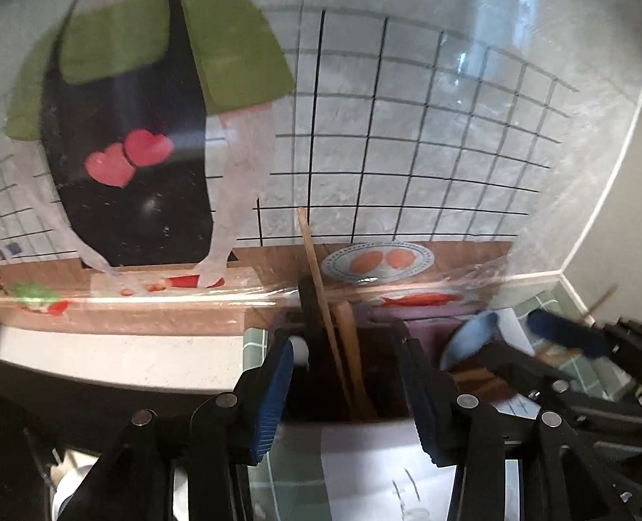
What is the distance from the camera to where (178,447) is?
0.06 metres

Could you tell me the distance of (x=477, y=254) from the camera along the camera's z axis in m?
0.30

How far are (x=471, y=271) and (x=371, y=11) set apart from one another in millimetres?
286

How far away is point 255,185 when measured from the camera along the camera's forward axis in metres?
0.22

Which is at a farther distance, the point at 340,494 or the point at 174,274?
the point at 174,274

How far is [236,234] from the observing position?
0.810ft

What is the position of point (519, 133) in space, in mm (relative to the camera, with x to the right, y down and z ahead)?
(172, -115, 200)

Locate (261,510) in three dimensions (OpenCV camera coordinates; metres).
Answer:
(-0.055, 0.206, 0.177)

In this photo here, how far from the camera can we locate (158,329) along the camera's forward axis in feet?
0.99

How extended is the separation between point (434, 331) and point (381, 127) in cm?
16.4

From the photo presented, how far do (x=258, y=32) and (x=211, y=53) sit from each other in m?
0.03

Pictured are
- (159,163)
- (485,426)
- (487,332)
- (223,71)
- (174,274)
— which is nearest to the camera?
(485,426)

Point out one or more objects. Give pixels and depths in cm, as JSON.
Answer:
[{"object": "dark maroon rectangular utensil holder", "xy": [344, 372], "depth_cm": 21.1}, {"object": "green tiled counter", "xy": [291, 483], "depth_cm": 20.3}, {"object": "flat wooden spatula", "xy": [351, 349], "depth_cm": 20.7}, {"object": "black apron", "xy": [133, 132], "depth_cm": 17.1}]

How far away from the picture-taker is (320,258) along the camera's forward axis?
0.906ft

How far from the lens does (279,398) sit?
3.72 inches

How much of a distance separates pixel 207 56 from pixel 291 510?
0.34 metres

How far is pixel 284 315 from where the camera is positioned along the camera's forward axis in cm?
30.5

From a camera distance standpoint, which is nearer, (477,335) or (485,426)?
(485,426)
